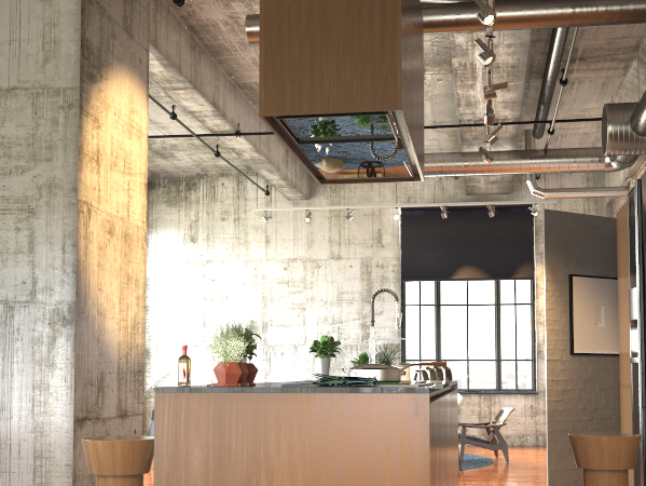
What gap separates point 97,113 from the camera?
7782mm

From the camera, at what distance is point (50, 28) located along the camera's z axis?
24.8ft

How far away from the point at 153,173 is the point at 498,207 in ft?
22.2

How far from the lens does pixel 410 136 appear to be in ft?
15.9

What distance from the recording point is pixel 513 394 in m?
17.4

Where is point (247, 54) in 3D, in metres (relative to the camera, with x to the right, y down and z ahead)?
(-0.94, -2.33, 12.07)

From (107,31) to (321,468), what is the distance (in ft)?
16.6

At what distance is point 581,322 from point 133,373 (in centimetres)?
509

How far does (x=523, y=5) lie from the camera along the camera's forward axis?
813cm

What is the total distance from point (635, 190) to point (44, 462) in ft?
18.1

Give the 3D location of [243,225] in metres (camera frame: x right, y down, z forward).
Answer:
(-1.55, -0.34, 18.73)

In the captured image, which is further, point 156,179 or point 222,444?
point 156,179

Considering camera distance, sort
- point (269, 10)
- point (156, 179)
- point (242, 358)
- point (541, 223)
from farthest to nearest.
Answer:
point (156, 179) > point (541, 223) > point (242, 358) > point (269, 10)

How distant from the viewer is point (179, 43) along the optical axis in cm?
1090

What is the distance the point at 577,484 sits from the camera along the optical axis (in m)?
10.3

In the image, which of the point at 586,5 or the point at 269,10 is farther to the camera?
the point at 586,5

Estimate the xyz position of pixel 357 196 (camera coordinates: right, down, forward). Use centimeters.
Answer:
(66, -89, 1842)

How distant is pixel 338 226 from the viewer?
60.4 ft

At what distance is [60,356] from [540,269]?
12.1m

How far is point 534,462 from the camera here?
1396 centimetres

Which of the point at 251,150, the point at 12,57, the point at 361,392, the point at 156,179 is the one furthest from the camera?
the point at 156,179

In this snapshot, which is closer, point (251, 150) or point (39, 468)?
point (39, 468)

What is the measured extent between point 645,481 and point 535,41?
562cm
